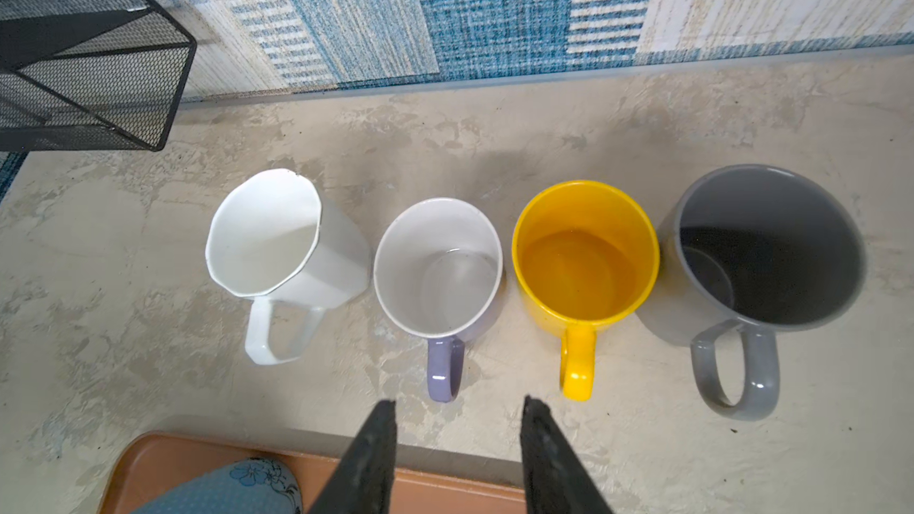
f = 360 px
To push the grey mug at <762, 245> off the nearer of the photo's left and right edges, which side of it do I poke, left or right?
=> left
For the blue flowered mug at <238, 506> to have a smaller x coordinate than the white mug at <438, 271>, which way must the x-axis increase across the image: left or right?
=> right
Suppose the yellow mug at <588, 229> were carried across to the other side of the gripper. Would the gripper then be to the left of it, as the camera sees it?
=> no
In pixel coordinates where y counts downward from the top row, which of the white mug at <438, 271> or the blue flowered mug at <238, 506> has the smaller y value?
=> the white mug
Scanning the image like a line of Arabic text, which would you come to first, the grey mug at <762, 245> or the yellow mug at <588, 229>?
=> the grey mug
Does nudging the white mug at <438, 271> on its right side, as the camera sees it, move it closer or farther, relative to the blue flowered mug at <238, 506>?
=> closer
